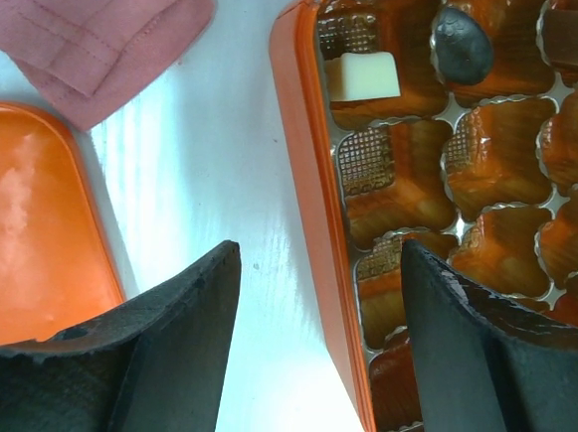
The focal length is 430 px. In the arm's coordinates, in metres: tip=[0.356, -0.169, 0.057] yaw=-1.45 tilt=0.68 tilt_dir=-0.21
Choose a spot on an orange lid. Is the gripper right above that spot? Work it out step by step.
Orange lid: at (6, 277)
Spot straight below the gripper: (302, 225)
Error right in the picture ≈ -0.115 m
Error up in the picture ≈ -0.016 m
Picture right, in the arm's axes = (cos(yaw), sin(yaw)) = (cos(-1.45), sin(-1.45)) = (0.121, -0.993)
Picture up, in the arm's axes = (-sin(yaw), cos(yaw)) = (0.993, 0.121)
Move = error right * picture right + error up * picture up = -0.115 * (0.121, -0.993) + (-0.016) * (0.993, 0.121) = (-0.030, 0.112) m
Goal = tip + move = (0.356, -0.169) + (-0.030, 0.112) = (0.326, -0.057) m
Distance to move = sqrt((-0.030)^2 + 0.112^2) = 0.116 m
Lined up (within 0.02 m)? 0.116 >= 0.02, so no
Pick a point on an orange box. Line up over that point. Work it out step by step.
Orange box: at (319, 124)
Spot straight below the gripper: (302, 225)
Error right in the picture ≈ -0.003 m
Error up in the picture ≈ 0.044 m
Picture right, in the arm's axes = (cos(yaw), sin(yaw)) = (cos(-1.45), sin(-1.45)) = (0.121, -0.993)
Picture up, in the arm's axes = (-sin(yaw), cos(yaw)) = (0.993, 0.121)
Move = error right * picture right + error up * picture up = -0.003 * (0.121, -0.993) + 0.044 * (0.993, 0.121) = (0.043, 0.008) m
Goal = tip + move = (0.356, -0.169) + (0.043, 0.008) = (0.399, -0.161) m
Distance to move = sqrt(0.043^2 + 0.008^2) = 0.044 m
Already lined up (within 0.02 m)? 0.044 >= 0.02, so no
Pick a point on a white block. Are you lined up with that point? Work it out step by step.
White block: at (360, 72)
Spot straight below the gripper: (302, 225)
Error right in the picture ≈ 0.018 m
Error up in the picture ≈ 0.059 m
Picture right, in the arm's axes = (cos(yaw), sin(yaw)) = (cos(-1.45), sin(-1.45)) = (0.121, -0.993)
Picture up, in the arm's axes = (-sin(yaw), cos(yaw)) = (0.993, 0.121)
Move = error right * picture right + error up * picture up = 0.018 * (0.121, -0.993) + 0.059 * (0.993, 0.121) = (0.061, -0.011) m
Goal = tip + move = (0.356, -0.169) + (0.061, -0.011) = (0.417, -0.180) m
Distance to move = sqrt(0.061^2 + (-0.011)^2) = 0.062 m
Lined up (within 0.02 m)? 0.062 >= 0.02, so no
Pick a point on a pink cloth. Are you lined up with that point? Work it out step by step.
Pink cloth: at (94, 19)
Spot straight below the gripper: (302, 225)
Error right in the picture ≈ -0.068 m
Error up in the picture ≈ 0.077 m
Picture right, in the arm's axes = (cos(yaw), sin(yaw)) = (cos(-1.45), sin(-1.45)) = (0.121, -0.993)
Picture up, in the arm's axes = (-sin(yaw), cos(yaw)) = (0.993, 0.121)
Move = error right * picture right + error up * picture up = -0.068 * (0.121, -0.993) + 0.077 * (0.993, 0.121) = (0.068, 0.077) m
Goal = tip + move = (0.356, -0.169) + (0.068, 0.077) = (0.424, -0.092) m
Distance to move = sqrt(0.068^2 + 0.077^2) = 0.103 m
Lined up (within 0.02 m)? 0.103 >= 0.02, so no
